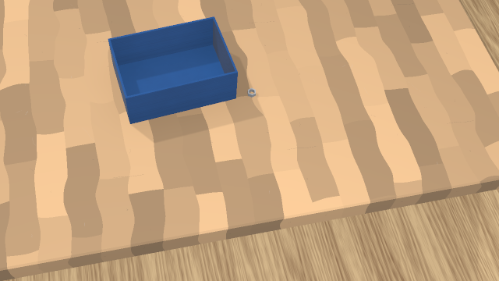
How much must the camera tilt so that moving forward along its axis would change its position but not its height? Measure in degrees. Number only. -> 57
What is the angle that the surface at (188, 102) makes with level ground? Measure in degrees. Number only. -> 90
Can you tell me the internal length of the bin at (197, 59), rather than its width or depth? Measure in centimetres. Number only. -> 12.6
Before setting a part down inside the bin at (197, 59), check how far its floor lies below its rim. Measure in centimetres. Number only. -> 4.8
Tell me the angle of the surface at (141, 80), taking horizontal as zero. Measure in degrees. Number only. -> 0
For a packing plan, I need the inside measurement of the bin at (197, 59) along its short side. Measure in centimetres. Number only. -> 8.6
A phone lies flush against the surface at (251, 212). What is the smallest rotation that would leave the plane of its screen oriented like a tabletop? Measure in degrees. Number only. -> 0
